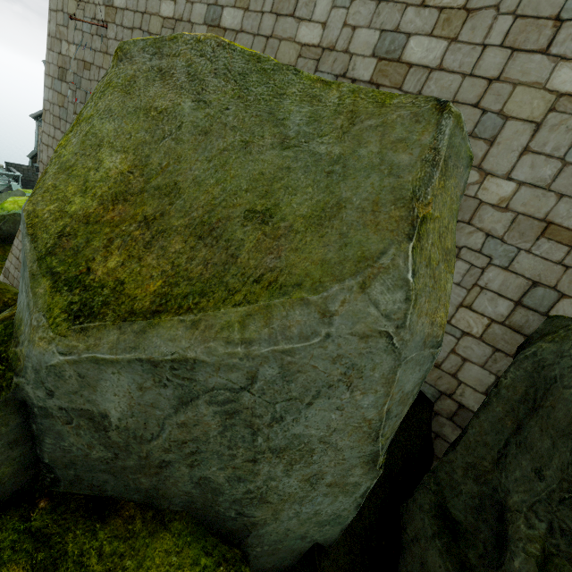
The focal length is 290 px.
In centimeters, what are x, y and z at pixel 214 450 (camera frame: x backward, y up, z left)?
(-212, -122, 53)

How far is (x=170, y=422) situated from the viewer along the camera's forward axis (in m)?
2.00

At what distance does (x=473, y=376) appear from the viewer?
440cm

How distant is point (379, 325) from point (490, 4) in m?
4.85

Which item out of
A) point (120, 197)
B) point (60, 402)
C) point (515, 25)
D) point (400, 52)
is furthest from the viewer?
point (400, 52)

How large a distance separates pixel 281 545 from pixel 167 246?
116 inches

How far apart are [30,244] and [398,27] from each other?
18.0ft

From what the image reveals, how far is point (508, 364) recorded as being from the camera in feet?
13.6

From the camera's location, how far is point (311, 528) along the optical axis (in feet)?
8.82

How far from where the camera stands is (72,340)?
5.88 ft

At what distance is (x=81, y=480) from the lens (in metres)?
2.22

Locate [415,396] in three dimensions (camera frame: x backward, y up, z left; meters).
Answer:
(-2.39, -0.92, -1.08)

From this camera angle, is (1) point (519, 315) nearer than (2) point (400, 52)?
Yes

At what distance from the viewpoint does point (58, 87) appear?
910 centimetres

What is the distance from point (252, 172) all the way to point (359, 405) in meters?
1.94

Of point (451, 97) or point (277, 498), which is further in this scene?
point (451, 97)

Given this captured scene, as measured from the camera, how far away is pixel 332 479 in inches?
94.0

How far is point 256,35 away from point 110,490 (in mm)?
7207

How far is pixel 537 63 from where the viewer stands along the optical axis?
11.7 feet

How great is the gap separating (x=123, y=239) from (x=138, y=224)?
0.16 m

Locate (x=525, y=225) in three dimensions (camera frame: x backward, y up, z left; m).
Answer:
(-3.84, 0.81, -3.22)

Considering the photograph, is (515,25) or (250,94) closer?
(250,94)

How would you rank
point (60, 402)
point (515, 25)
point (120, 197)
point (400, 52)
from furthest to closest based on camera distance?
point (400, 52) > point (515, 25) > point (120, 197) > point (60, 402)
